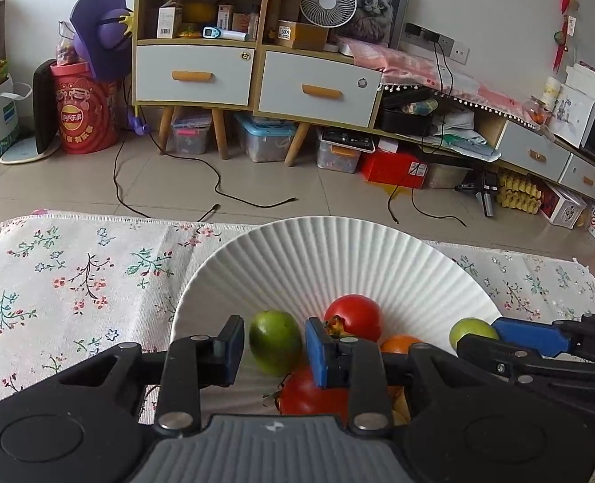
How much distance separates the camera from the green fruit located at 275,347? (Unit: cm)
15.4 centimetres
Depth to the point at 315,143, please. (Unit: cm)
113.1 centimetres
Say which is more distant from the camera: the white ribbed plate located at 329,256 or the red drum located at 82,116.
the red drum
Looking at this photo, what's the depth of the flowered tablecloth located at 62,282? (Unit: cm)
19.8 centimetres
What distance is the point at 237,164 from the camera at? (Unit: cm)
105.7 centimetres
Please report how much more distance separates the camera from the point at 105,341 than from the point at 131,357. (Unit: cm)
8.7 centimetres
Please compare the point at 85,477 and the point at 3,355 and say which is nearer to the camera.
the point at 85,477
